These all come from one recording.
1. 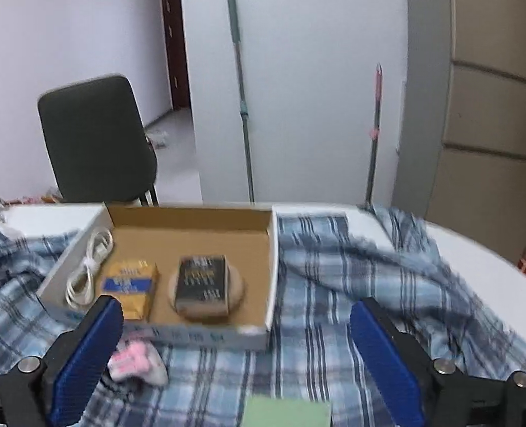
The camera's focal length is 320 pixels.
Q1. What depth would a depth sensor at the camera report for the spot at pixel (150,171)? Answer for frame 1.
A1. 126.4 cm

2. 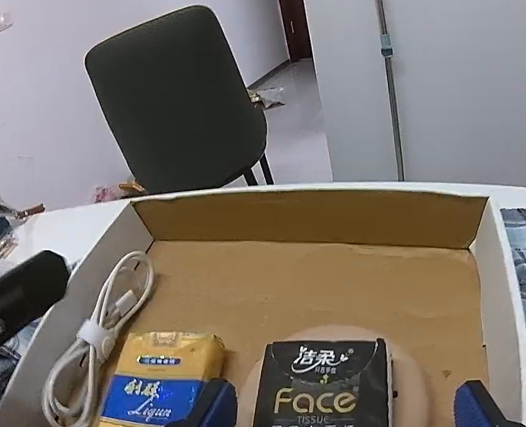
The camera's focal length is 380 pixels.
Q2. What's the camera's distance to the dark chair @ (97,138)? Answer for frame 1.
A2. 99.0 cm

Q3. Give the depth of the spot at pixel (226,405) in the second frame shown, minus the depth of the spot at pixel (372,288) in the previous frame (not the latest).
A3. -20.1 cm

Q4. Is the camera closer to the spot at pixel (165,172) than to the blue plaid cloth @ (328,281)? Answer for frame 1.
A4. nope

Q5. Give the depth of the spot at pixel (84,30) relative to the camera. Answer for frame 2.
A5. 171.7 cm

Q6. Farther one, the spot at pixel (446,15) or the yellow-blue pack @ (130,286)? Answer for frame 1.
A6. the spot at pixel (446,15)

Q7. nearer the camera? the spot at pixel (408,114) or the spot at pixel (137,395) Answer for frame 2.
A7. the spot at pixel (137,395)

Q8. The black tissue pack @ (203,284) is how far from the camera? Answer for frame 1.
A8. 29.0 cm

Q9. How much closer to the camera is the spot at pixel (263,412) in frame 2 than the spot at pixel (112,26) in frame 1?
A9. 229.7 cm

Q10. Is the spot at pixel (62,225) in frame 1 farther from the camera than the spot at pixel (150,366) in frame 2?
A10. yep

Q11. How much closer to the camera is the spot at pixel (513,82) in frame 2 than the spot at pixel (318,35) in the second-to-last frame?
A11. 21.4 cm

